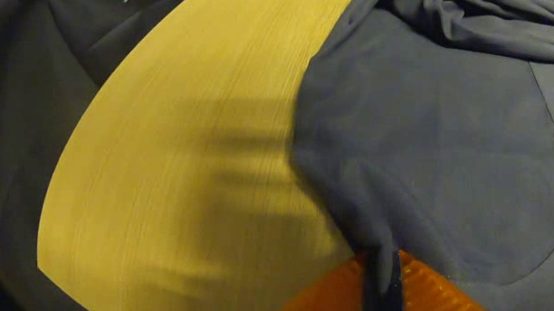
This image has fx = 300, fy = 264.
[request] How far apart are the spot at <442, 234> and the spot at <495, 308> in real space, point to point? Reply in plain English.
[reply] The distance is about 5.8 cm.
[request] I'm wondering how far the spot at <308, 301> is from the spot at <320, 310>. Reply in plain English.
[reply] Around 0.8 cm.
[request] What's the depth to the spot at <442, 234>? Reply in plain English.
[reply] I'd estimate 13.0 cm.
[request] Find the depth of the spot at <320, 310>. Reply in plain English.
[reply] I'd estimate 9.1 cm.
